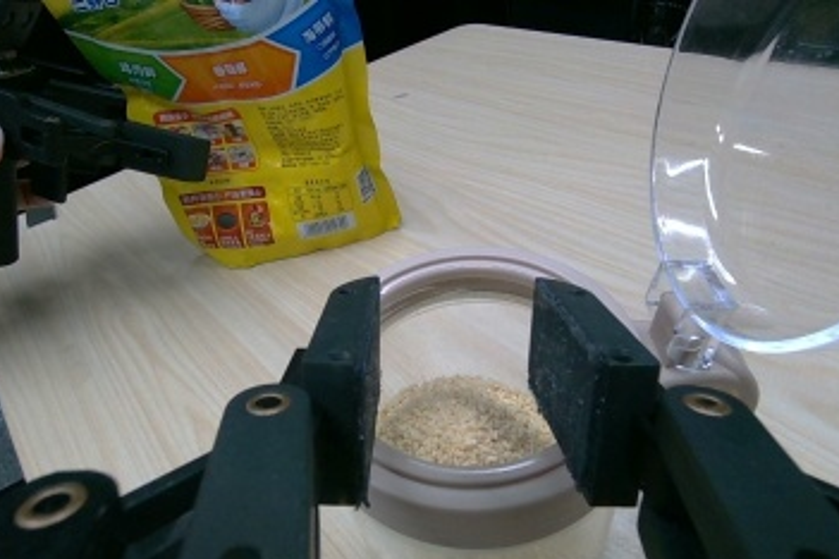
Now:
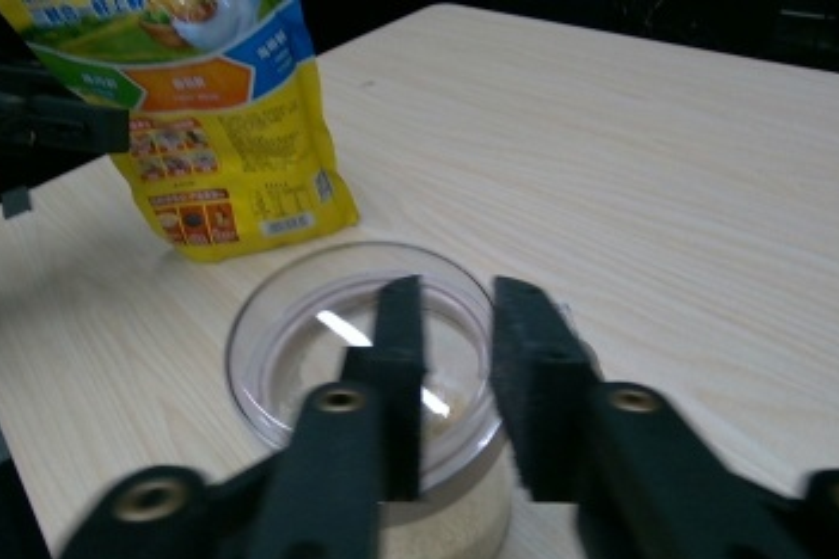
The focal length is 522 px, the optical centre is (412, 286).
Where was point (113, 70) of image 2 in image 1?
[152, 57]
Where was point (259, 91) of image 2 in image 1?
[303, 79]
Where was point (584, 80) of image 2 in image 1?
[627, 88]
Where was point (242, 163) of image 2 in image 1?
[282, 158]
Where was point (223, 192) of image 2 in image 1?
[260, 190]
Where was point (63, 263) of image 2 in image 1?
[86, 270]
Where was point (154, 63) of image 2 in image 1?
[194, 47]
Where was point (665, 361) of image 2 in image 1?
[761, 369]
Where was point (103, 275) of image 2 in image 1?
[128, 282]
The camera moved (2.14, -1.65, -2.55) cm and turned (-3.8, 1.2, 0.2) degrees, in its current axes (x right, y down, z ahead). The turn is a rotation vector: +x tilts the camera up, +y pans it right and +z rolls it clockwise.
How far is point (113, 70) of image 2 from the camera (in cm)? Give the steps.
Same point in image 1: (152, 57)
Lens distortion: small
With the camera's turn undone = (152, 57) rotated by (3.8, -1.2, -0.2) degrees = (129, 13)
Shift in y = 13 - 70 = -57 px
Pixels from centre = 13 - 286 = -273 px
Depth = (focal length * move down - pixels from centre * move ahead) / shift = (522 * (-1.65) - (-273) * (-2.55)) / (-57) = (-861.3 - 696.15) / (-57) = -1557.45 / (-57) = 27.3 cm
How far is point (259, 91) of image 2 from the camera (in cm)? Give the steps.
Same point in image 1: (303, 79)
Lens distortion: small
With the camera's turn undone = (303, 79) rotated by (3.8, -1.2, -0.2) degrees = (287, 37)
Shift in y = 37 - 91 = -54 px
Pixels from centre = 37 - 286 = -249 px
Depth = (focal length * move down - pixels from centre * move ahead) / shift = (522 * (-1.65) - (-249) * (-2.55)) / (-54) = (-861.3 - 634.95) / (-54) = -1496.25 / (-54) = 27.7 cm
